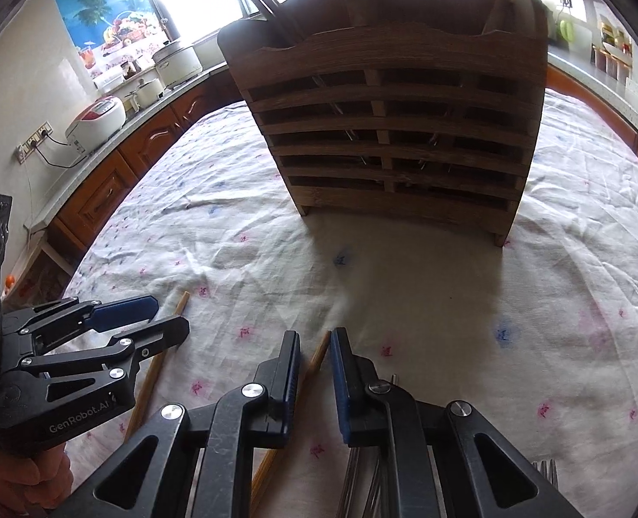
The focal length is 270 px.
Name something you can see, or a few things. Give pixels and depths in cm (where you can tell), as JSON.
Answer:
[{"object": "fork", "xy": [544, 470]}, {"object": "slatted wooden utensil holder", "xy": [395, 137], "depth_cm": 11.4}]

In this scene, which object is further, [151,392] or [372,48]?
[151,392]

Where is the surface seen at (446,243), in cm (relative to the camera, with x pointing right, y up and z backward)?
(7.4, 0.9, -14.1)

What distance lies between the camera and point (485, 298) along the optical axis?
11.5cm

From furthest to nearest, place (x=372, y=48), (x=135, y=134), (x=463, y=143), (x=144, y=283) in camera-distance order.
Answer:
(x=135, y=134) → (x=144, y=283) → (x=463, y=143) → (x=372, y=48)

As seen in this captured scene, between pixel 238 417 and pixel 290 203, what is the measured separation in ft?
0.53

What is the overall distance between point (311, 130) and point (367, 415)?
129mm

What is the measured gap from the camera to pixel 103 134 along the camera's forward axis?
796 millimetres

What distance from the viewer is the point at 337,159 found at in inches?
5.61

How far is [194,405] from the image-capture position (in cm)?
11.8

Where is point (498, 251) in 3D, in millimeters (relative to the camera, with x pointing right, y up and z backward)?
(103, 5, -129)

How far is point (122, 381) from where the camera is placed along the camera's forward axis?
0.08m

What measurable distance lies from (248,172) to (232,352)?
17.9cm

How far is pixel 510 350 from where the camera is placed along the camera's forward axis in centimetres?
9.6

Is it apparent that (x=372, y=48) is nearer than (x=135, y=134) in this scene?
Yes

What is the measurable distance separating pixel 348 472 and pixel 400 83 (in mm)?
162

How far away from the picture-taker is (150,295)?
0.17 metres

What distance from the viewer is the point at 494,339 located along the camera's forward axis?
102mm
